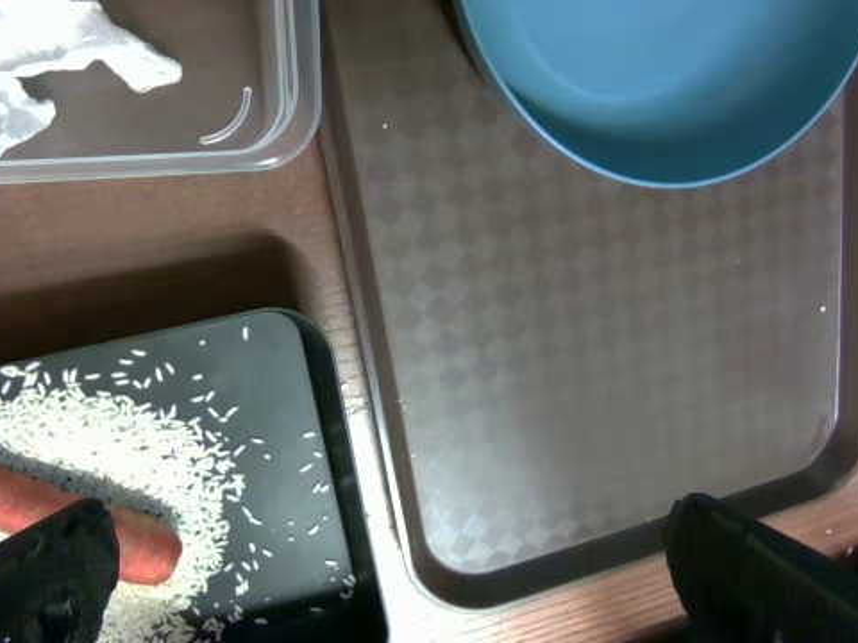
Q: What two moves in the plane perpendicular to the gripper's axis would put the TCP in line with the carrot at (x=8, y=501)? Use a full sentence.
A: To center the carrot at (x=8, y=501) on the tool axis, the gripper moves 16.0 centimeters to the left and 10.3 centimeters down.
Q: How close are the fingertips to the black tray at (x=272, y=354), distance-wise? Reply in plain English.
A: Distance from the fingertips to the black tray at (x=272, y=354): 18.5 centimeters.
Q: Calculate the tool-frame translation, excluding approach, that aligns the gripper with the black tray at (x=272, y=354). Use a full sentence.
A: To center the black tray at (x=272, y=354) on the tool axis, the gripper moves 5.3 centimeters to the left and 6.1 centimeters down.
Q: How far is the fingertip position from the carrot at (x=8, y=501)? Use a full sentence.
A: The carrot at (x=8, y=501) is located 22.1 centimeters from the end effector's fingertips.
